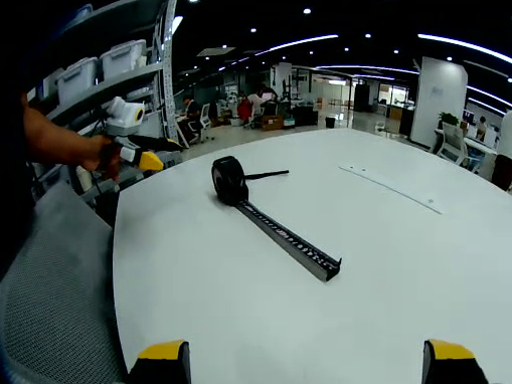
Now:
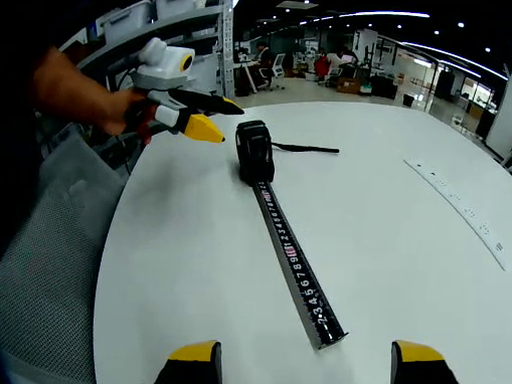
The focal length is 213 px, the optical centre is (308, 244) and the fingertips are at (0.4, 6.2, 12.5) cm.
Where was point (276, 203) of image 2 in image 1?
[262, 213]
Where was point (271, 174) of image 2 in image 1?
[246, 195]
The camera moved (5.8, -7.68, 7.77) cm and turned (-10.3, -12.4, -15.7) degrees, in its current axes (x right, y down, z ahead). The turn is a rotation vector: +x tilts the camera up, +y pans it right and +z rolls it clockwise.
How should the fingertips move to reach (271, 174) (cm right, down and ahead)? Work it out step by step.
Match in image 1: (246, 195)
Lens distortion: small
With the camera's turn undone = (246, 195) rotated by (10.3, 12.4, 15.7) degrees = (312, 146)
Parallax in x = 312 - 271 = 41 px
Pixels from centre = 312 - 308 = 4 px
Depth = (focal length * move right - pixels from centre * move ahead) / parallax = (213 * 5.8 - 4 * 7.77) / 41 = (1235.4 - 31.08) / 41 = 1204.32 / 41 = 29.4 cm
Right of the camera: about -5.4 cm
Down from the camera: about -10.2 cm
Offset = (right, down, depth) - fingertips = (-5.4, -10.2, 29.4) - (0.4, 6.2, 12.5) = (-5.8, -16.4, 16.9) cm
Between the fingers? no
